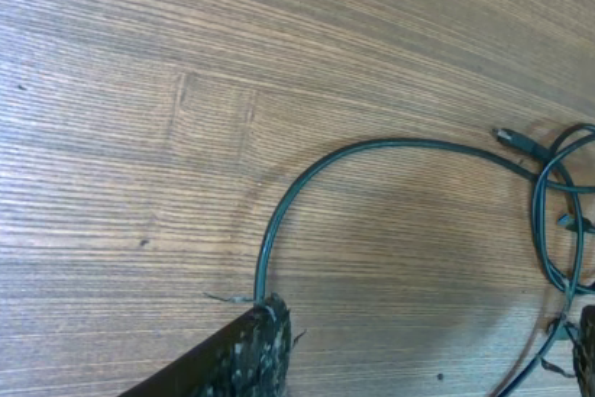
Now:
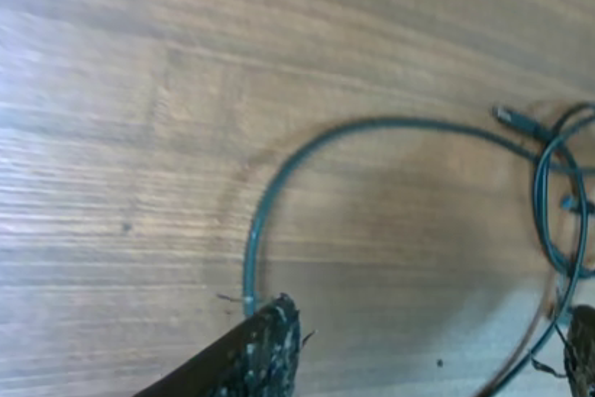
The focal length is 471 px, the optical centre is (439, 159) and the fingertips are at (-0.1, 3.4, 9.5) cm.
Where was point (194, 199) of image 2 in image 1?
[208, 215]
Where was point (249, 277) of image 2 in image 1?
[260, 291]
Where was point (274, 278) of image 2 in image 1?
[282, 292]
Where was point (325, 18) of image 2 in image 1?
[335, 43]
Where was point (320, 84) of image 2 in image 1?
[330, 106]
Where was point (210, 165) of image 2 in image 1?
[224, 183]
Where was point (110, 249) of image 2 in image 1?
[128, 263]
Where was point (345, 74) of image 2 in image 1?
[353, 96]
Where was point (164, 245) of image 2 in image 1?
[179, 259]
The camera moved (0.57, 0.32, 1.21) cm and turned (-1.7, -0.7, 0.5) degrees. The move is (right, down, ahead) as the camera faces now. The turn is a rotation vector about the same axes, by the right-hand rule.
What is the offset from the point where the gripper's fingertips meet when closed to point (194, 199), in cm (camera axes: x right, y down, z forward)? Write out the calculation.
In image 1: (208, 215)
Lens distortion: small
With the camera's turn undone = (208, 215) rotated by (1.7, 0.7, -0.5) degrees = (216, 203)
Disparity in x = 216 - 194 = 22 px
Pixels from centre = 216 - 439 = -223 px
Depth = (focal length × move right - pixels from centre × move ahead) / disparity = (471 × 0.57 - (-223) × 1.21) / 22 = (268.47 - (-269.83)) / 22 = 538.3 / 22 = 24.5 cm
Right of the camera = (x - centre x) × depth / focal length = (194 - 439) × 24.5 / 471 = -12.7 cm
Down from the camera = (y - centre y) × depth / focal length = (199 - 159) × 24.5 / 471 = 2.1 cm
From the fingertips = (right, down, depth) - fingertips = (-12.7, 2.1, 24.5) - (-0.1, 3.4, 9.5) = (-12.6, -1.3, 15.0) cm
Would closing now pinch that exact spot? no
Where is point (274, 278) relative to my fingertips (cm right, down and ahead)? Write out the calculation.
In image 1: (282, 292)
Lens distortion: small
With the camera's turn undone = (282, 292) rotated by (1.7, 0.7, -0.5) degrees = (291, 278)
Disparity in x = 291 - 274 = 17 px
Pixels from centre = 291 - 439 = -148 px
Depth = (focal length × move right - pixels from centre × move ahead) / disparity = (471 × 0.57 - (-148) × 1.21) / 17 = (268.47 - (-179.08)) / 17 = 447.55 / 17 = 26.3 cm
Right of the camera = (x - centre x) × depth / focal length = (274 - 439) × 26.3 / 471 = -9.2 cm
Down from the camera = (y - centre y) × depth / focal length = (278 - 159) × 26.3 / 471 = 6.6 cm
From the fingertips = (right, down, depth) - fingertips = (-9.2, 6.6, 26.3) - (-0.1, 3.4, 9.5) = (-9.1, 3.2, 16.8) cm
Would closing now pinch that exact spot? no
